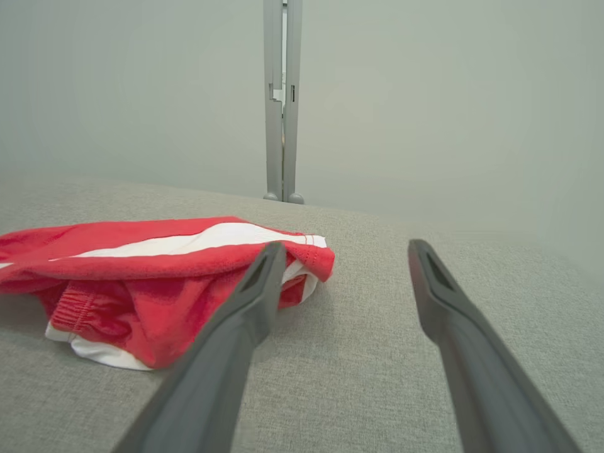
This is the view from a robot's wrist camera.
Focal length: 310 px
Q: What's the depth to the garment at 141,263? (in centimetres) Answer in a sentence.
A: From the viewpoint of this photo, the garment at 141,263 is 20.7 centimeters away.
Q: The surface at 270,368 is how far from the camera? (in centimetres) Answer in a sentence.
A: The surface at 270,368 appears at a camera distance of 22.5 centimeters.
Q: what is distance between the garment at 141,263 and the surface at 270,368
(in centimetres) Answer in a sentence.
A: Measured point to point, the garment at 141,263 and the surface at 270,368 are 11.3 centimeters apart.
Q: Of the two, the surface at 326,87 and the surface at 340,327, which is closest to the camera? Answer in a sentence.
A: Comparing how far the surface at 326,87 and the surface at 340,327 are from the camera, the nearer is the surface at 340,327.
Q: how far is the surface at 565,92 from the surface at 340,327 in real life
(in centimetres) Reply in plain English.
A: Straight-line distance, the surface at 340,327 to the surface at 565,92: 72.3 centimeters.
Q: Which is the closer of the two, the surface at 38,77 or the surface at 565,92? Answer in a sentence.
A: Comparing the surface at 38,77 with the surface at 565,92, the nearer to the camera is the surface at 565,92.
